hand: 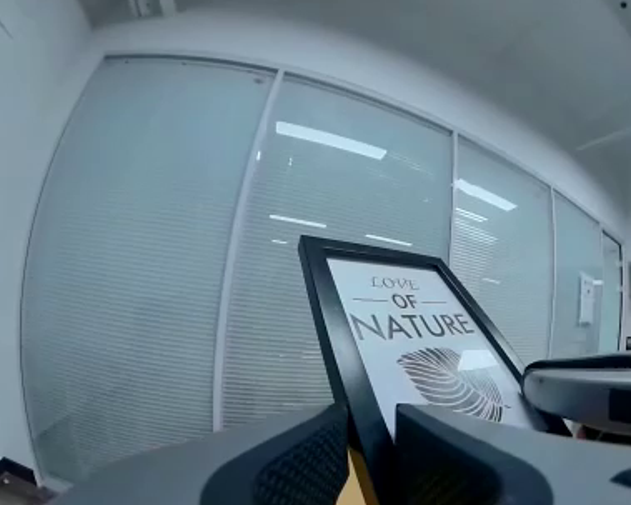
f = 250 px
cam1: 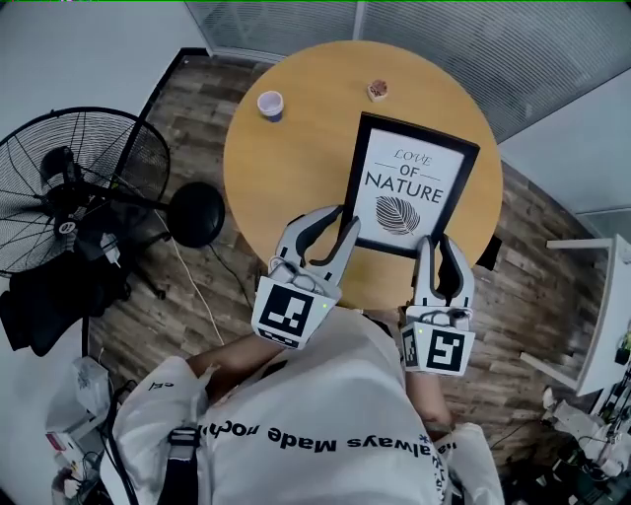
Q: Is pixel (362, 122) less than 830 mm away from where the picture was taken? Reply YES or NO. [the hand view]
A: NO
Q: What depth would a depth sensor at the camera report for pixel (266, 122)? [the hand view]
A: 1243 mm
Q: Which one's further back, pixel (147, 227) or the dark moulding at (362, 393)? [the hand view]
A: Pixel (147, 227)
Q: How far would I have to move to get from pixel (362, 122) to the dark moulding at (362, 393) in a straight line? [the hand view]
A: 1491 mm
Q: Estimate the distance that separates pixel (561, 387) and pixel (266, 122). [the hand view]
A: 1426 mm
